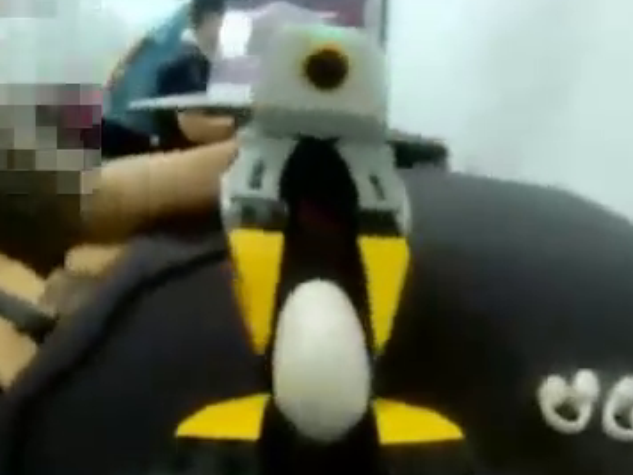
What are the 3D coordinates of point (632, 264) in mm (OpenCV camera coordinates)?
(330, 31, 291)

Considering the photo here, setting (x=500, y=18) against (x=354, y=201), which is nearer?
(x=354, y=201)

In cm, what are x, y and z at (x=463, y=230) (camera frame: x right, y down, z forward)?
(14.6, -0.7, 35.6)

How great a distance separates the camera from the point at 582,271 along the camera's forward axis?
10.59 inches

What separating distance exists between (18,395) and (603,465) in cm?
23.3

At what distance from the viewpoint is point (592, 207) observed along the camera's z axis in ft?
1.761

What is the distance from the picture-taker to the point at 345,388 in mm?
100

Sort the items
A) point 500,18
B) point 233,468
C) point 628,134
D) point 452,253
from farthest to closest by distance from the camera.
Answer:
point 500,18 → point 628,134 → point 452,253 → point 233,468

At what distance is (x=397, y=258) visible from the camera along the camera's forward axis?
0.144 metres

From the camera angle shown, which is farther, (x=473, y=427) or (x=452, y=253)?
(x=452, y=253)

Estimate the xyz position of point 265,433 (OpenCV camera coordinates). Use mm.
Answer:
(-14, 55, 94)

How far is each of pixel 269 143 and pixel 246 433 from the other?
0.494ft

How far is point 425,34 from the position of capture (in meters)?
1.389

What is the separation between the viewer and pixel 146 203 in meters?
0.295

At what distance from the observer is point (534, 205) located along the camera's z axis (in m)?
0.496

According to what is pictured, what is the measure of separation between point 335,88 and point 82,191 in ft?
0.813

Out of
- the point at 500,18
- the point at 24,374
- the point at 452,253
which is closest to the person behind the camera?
the point at 24,374

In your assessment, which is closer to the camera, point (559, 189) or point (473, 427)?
point (473, 427)

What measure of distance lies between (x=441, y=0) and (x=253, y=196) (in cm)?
146.8

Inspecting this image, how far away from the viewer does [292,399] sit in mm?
101

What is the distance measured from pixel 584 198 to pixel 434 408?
0.699m

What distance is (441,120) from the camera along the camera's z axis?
1.325m

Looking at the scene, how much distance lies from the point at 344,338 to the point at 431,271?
16.6cm
